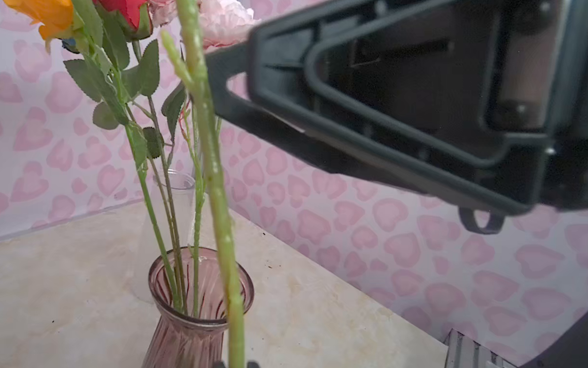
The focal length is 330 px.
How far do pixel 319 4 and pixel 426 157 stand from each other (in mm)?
45

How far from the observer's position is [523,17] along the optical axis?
3.63 inches

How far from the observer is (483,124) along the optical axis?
95 mm

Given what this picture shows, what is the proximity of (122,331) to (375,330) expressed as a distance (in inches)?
18.09

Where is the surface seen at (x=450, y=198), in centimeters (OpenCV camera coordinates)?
(4.1, 0.4, 9.8)

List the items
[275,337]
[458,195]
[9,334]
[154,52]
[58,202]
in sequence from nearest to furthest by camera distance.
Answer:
[458,195]
[154,52]
[9,334]
[275,337]
[58,202]

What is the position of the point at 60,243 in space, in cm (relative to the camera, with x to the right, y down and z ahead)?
(-44.2, 10.6, 54.3)

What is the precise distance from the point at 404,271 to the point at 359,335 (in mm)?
211

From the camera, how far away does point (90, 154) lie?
2.092 ft

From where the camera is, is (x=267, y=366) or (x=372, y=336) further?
(x=372, y=336)

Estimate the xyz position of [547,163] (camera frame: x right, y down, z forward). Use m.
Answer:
(0.070, -0.005, 0.108)

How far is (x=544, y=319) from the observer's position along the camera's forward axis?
68.6 centimetres

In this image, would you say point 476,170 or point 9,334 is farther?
point 9,334

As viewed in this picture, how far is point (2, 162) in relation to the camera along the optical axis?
19.28 inches

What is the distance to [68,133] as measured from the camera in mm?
580

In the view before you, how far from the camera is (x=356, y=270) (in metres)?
0.825

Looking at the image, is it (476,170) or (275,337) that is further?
(275,337)

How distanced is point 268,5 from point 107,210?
595 mm

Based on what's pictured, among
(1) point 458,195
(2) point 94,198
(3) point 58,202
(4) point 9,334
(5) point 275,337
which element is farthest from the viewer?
(2) point 94,198

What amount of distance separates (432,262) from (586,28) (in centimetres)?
71.6

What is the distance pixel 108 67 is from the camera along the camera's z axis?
25.2cm

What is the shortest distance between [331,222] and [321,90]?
76.6 cm

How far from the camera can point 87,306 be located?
1.484 ft
